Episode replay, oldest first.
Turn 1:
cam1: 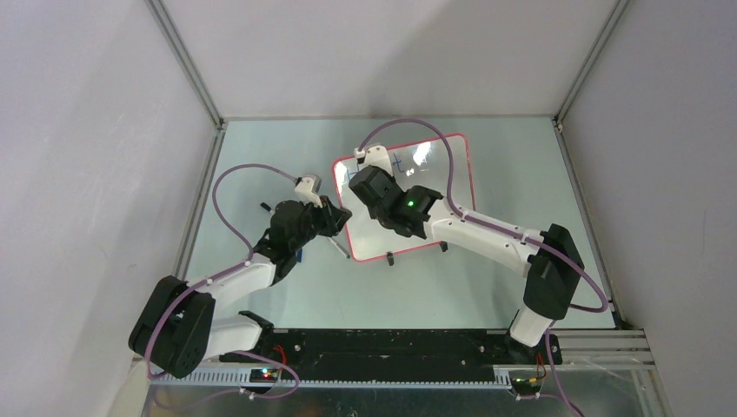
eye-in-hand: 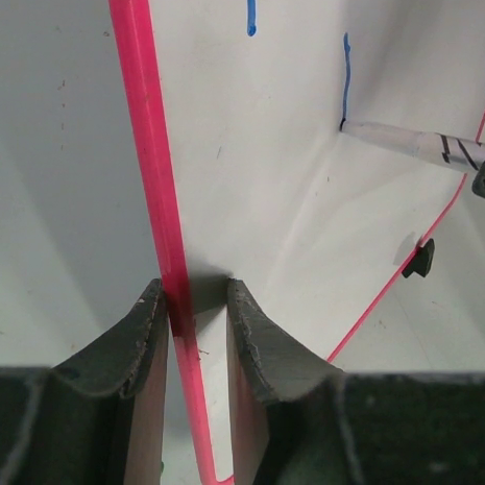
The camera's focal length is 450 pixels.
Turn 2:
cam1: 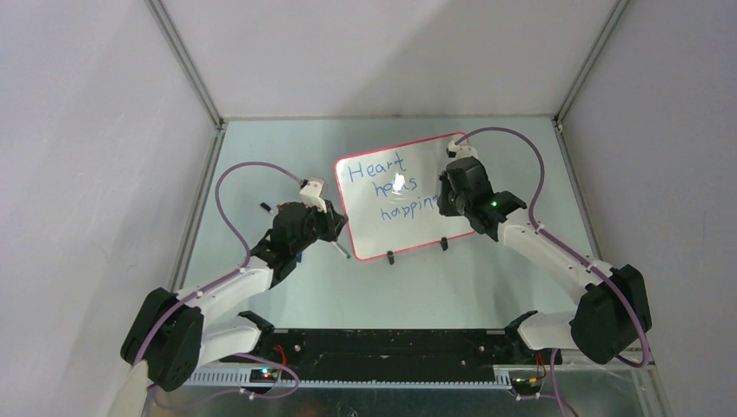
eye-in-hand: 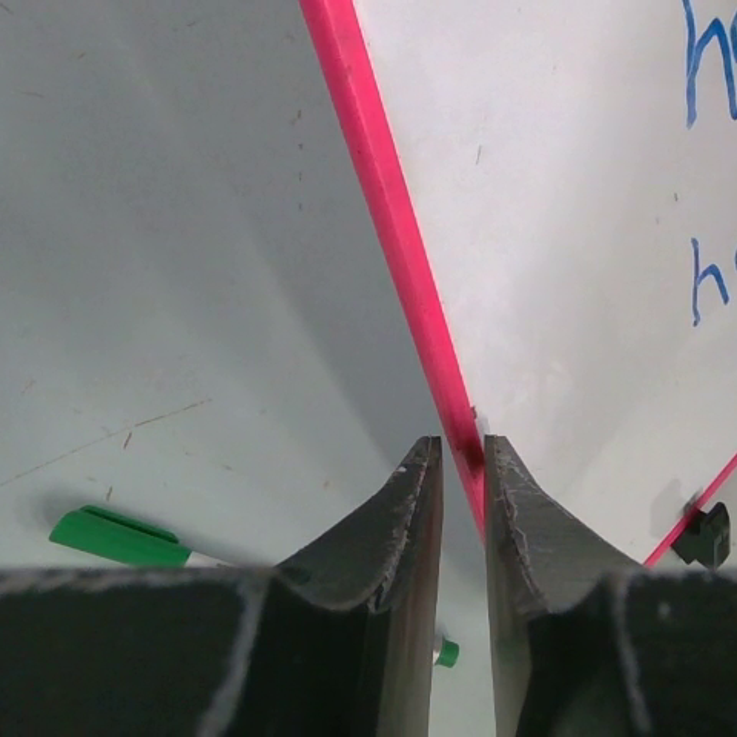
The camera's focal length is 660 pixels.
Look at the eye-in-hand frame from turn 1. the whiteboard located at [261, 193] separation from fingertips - 38 millimeters
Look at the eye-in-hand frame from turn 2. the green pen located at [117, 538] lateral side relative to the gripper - left
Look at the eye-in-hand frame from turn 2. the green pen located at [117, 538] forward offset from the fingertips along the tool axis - 26 millimeters
